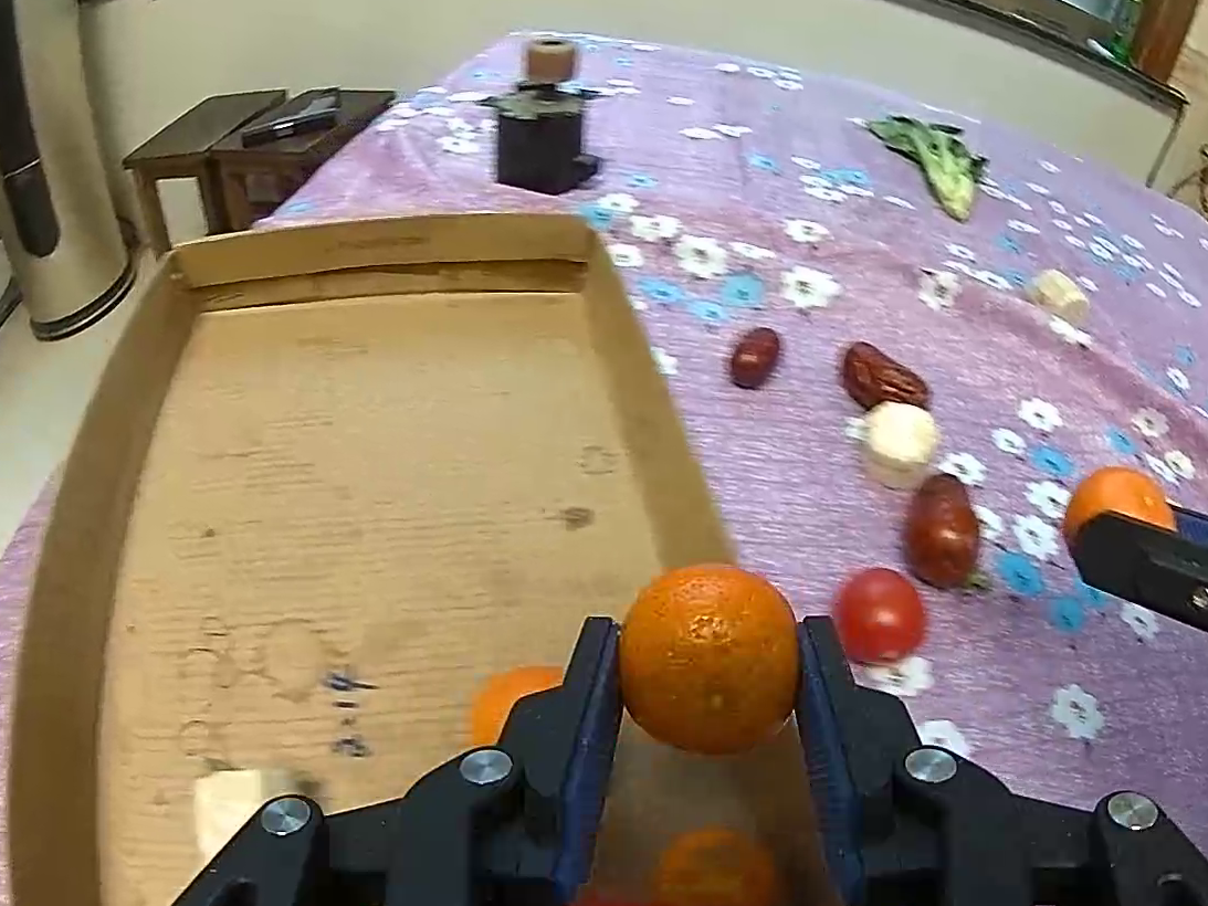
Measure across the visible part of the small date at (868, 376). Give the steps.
Real size: about 3.6 cm
Edge pixels: (842, 360), (912, 404)
Apparent size = sqrt((912 - 842)^2 + (404 - 360)^2) = 83 px
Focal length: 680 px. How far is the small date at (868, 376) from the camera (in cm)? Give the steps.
Distance = focal length * real size / apparent size = 680 * 3.6 / 83 = 29.5 cm
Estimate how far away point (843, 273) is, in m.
0.364
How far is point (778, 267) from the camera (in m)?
0.337
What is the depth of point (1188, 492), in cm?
30.3
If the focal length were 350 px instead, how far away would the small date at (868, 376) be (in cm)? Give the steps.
Distance = focal length * real size / apparent size = 350 * 3.6 / 83 = 15.2 cm
